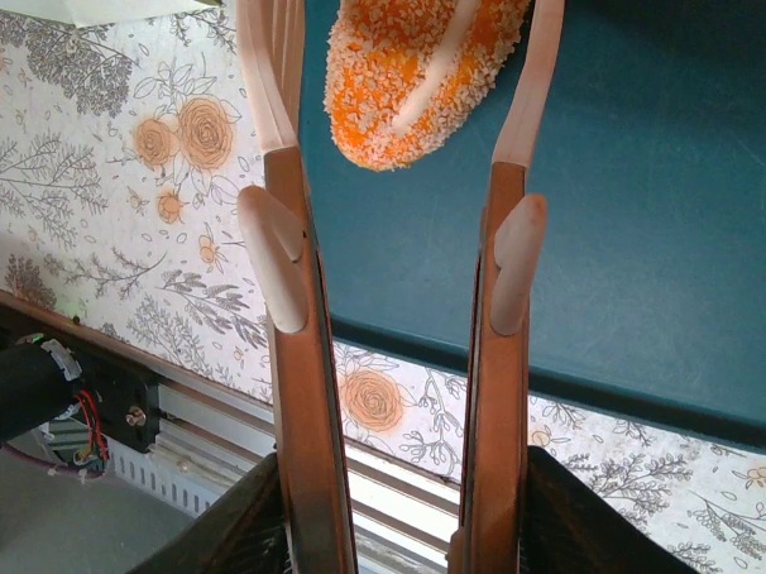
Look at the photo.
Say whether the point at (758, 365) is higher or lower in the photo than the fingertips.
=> Higher
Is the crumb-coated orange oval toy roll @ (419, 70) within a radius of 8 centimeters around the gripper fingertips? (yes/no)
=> No
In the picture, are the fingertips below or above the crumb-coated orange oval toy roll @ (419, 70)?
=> Below
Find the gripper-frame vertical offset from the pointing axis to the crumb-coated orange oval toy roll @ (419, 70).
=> Up 6.9 centimeters
